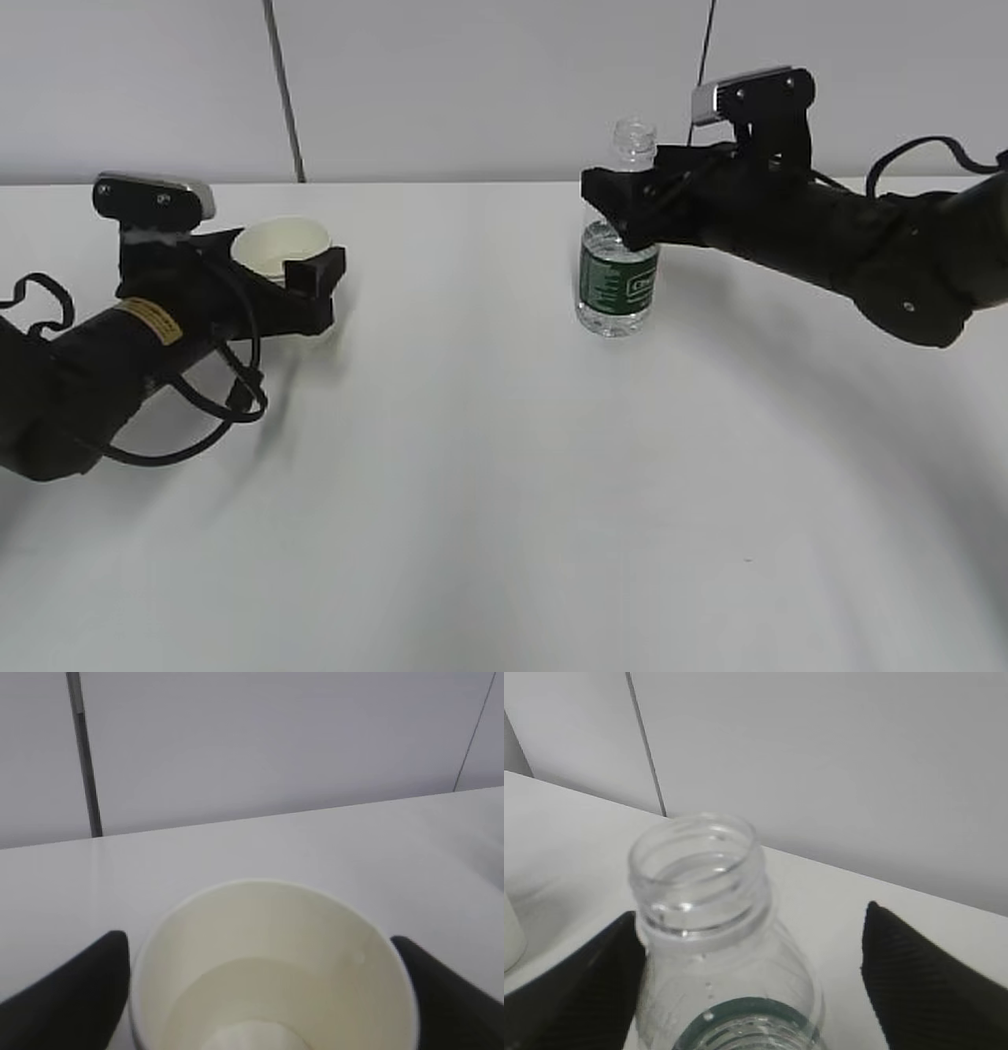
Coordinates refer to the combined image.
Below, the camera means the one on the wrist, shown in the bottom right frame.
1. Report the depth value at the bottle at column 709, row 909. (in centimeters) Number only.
32.6
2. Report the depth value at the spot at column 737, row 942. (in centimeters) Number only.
29.2
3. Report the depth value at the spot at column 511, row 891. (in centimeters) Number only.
37.5
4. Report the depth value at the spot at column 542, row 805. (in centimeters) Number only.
52.7
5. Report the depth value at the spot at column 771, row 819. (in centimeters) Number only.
38.7
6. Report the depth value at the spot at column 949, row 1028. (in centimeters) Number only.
7.2
